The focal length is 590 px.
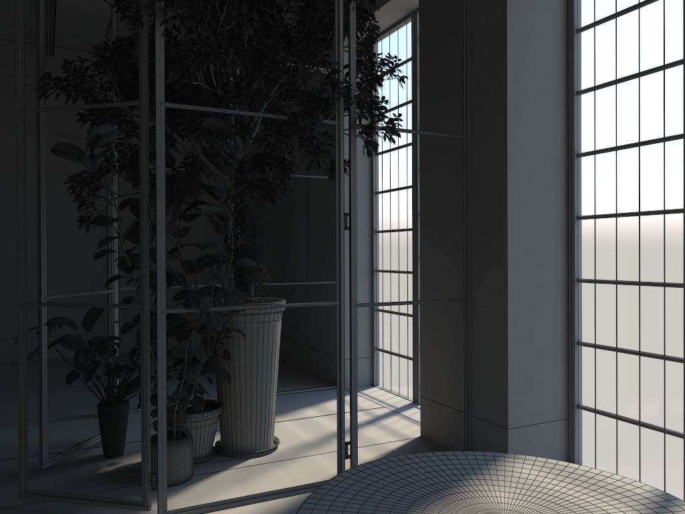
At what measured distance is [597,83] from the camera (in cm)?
385

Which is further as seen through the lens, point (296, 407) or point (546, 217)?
point (296, 407)

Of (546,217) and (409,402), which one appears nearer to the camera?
(546,217)

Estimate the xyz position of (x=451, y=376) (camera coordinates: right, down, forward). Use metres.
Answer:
(0.80, 0.87, 4.32)

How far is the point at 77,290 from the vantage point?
8373 millimetres

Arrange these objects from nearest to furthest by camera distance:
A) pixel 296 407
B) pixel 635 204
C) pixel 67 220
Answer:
pixel 635 204 < pixel 296 407 < pixel 67 220

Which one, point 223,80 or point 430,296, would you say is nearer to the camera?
point 223,80

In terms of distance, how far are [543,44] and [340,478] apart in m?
3.01

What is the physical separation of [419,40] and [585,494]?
3457 millimetres

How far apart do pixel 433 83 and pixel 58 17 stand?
5.20m

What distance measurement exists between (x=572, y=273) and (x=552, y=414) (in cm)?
96

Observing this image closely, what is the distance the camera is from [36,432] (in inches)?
190

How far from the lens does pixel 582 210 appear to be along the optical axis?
13.0 ft

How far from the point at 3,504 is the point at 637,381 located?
150 inches

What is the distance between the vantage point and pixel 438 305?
446 cm

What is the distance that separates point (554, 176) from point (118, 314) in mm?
3378

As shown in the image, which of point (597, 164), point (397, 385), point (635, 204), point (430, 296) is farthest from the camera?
point (397, 385)

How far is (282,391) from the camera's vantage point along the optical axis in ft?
20.5

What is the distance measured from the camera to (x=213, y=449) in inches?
169

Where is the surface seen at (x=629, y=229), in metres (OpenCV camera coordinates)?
(1.77, -0.17, 3.65)

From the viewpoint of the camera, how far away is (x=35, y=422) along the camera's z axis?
5.10 m

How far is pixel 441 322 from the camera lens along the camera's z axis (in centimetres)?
444

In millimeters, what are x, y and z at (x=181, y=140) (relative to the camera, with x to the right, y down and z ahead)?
(-1094, -794, 4034)
